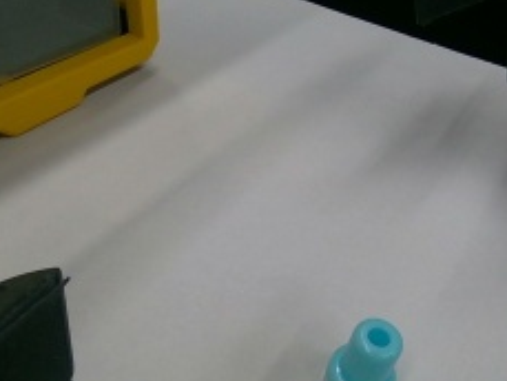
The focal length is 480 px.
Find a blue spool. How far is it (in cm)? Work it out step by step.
Location: (361, 371)
Edge pixels: (330, 361), (395, 373)
Apparent size = √((395 - 330)² + (373 - 361)²) = 66 px
True size ≈ 2.4 cm
Depth = focal length · true size / apparent size = 480 · 2.4 / 66 = 17.5 cm
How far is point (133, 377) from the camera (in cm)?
18.7
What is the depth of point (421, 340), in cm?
21.1
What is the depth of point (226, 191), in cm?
26.6
